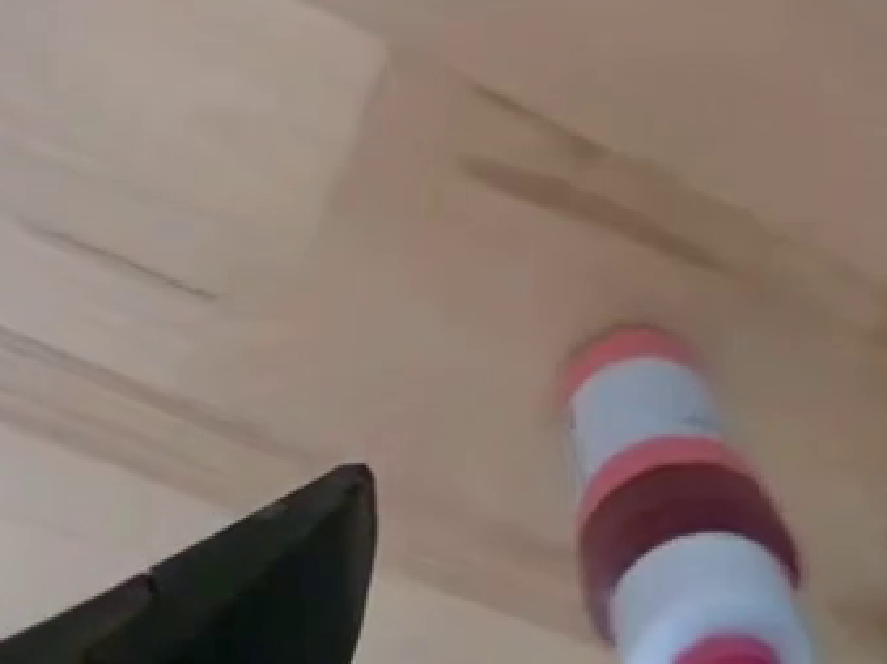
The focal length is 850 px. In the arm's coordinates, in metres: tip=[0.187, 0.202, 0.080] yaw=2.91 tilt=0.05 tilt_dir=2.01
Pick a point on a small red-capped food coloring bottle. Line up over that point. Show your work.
Small red-capped food coloring bottle: at (684, 539)
Spot straight below the gripper: (606, 283)
Error right in the picture ≈ 0.006 m
Error up in the picture ≈ -0.014 m
Picture right, in the arm's axes = (cos(yaw), sin(yaw)) = (cos(2.91), sin(2.91)) = (-0.973, 0.230)
Picture up, in the arm's axes = (-sin(yaw), cos(yaw)) = (-0.230, -0.973)
Move = error right * picture right + error up * picture up = 0.006 * (-0.973, 0.230) + (-0.014) * (-0.230, -0.973) = (-0.003, 0.015) m
New position = tip + move = (0.187, 0.202) + (-0.003, 0.015) = (0.184, 0.217) m
Length of the move = sqrt((-0.003)^2 + 0.015^2) = 0.015 m
Lined up before moving (within 0.02 m)? 0.015 < 0.02, so yes
